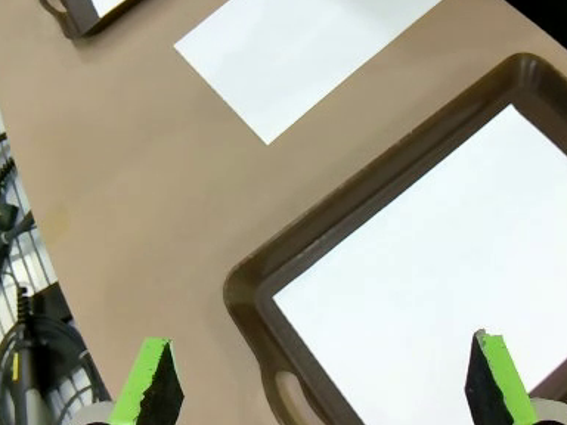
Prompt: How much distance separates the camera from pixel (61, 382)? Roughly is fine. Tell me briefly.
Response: About 27 inches from the camera.

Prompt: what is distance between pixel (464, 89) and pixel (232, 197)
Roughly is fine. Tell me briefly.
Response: About 10 inches apart.

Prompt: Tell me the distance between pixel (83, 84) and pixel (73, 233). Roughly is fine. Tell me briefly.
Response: Best guess: 8 inches.

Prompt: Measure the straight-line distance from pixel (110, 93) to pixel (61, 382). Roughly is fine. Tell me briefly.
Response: Close to 16 inches.

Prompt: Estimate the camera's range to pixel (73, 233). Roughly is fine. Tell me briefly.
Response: Somewhere near 24 inches.

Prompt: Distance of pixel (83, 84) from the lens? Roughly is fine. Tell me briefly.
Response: Roughly 27 inches.

